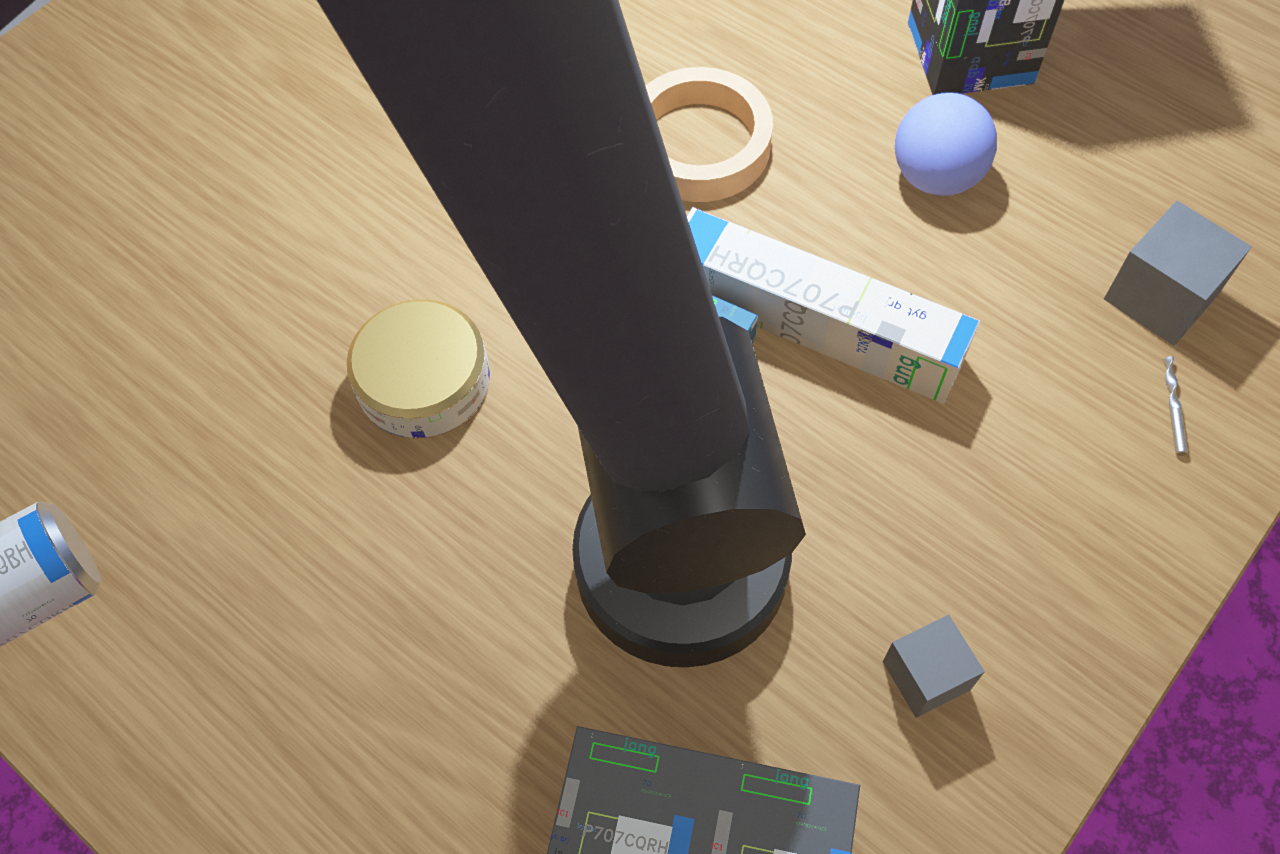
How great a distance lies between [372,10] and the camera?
0.29m

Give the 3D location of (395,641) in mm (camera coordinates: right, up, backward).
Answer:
(-140, -123, -714)

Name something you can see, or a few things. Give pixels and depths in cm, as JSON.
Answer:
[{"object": "box", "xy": [834, 308], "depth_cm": 75.8}, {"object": "cube", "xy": [932, 665], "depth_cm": 66.4}]

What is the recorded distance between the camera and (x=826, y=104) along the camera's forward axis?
2.928 feet

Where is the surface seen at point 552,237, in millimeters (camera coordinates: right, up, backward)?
(-26, 56, -369)

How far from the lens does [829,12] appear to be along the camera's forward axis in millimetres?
934

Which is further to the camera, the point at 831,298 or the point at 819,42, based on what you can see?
the point at 819,42

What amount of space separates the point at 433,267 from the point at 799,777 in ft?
1.39

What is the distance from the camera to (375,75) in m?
0.32

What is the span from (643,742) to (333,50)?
59.0 centimetres

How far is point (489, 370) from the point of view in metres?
0.79

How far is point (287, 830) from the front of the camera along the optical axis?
2.188ft

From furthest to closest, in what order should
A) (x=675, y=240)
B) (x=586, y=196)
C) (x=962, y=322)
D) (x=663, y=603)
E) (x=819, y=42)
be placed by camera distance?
1. (x=819, y=42)
2. (x=962, y=322)
3. (x=663, y=603)
4. (x=675, y=240)
5. (x=586, y=196)

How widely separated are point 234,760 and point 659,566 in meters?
0.28

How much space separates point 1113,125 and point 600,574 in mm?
498

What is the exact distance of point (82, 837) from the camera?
668mm

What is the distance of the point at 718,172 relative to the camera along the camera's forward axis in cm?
83.6

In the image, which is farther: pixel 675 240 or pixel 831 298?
pixel 831 298
